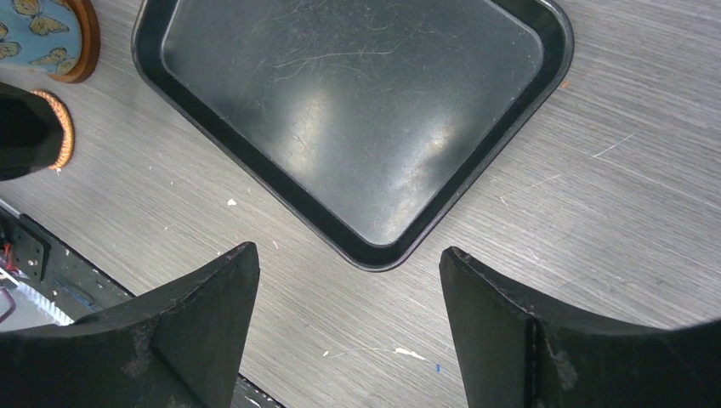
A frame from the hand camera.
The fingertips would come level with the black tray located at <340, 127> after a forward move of 18.1 cm.
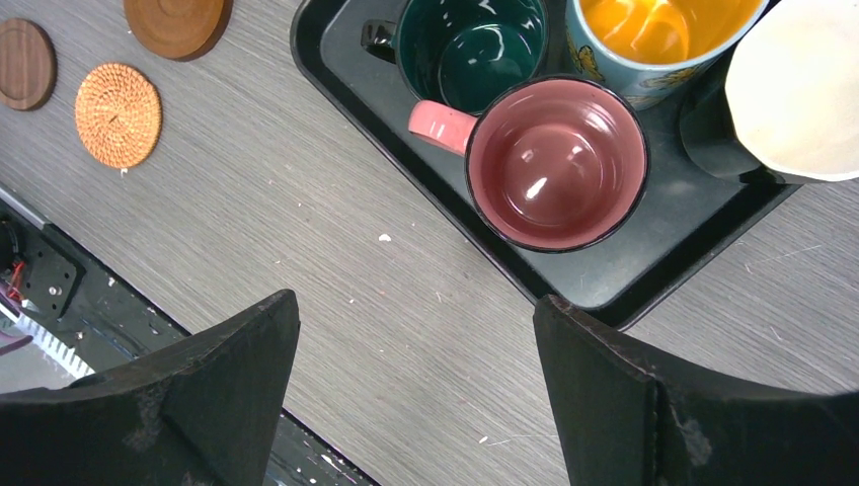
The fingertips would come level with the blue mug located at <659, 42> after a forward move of 21.0 cm.
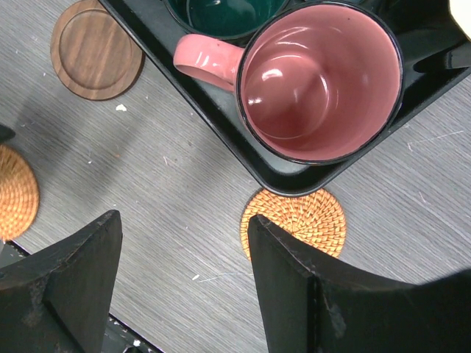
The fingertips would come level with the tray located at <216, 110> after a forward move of 15.3 cm.
